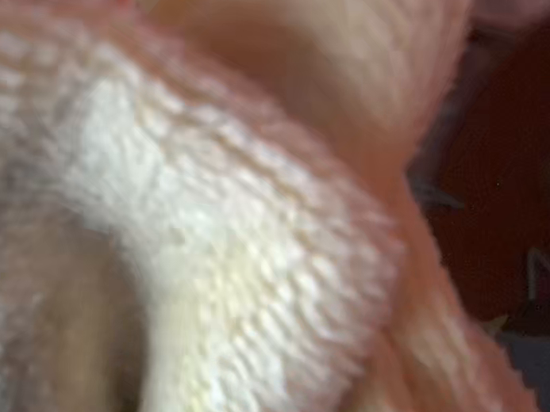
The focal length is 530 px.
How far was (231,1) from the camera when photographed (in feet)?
0.21

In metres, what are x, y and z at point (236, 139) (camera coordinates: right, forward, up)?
(-0.004, 0.056, 0.006)

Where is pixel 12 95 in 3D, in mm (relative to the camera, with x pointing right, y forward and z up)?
(-27, 51, 11)

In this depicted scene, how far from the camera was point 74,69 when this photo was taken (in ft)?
0.17

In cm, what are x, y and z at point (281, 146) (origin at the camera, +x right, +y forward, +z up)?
(0.0, 5.7, 0.6)

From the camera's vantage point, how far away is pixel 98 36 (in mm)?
53

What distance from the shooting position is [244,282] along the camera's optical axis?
0.201 ft

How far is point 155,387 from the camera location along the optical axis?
0.07 m

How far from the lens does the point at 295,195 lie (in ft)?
0.19

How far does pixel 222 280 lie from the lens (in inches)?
2.45

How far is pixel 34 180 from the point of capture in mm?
56

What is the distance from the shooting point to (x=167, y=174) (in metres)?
0.06

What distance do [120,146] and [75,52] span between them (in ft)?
0.03
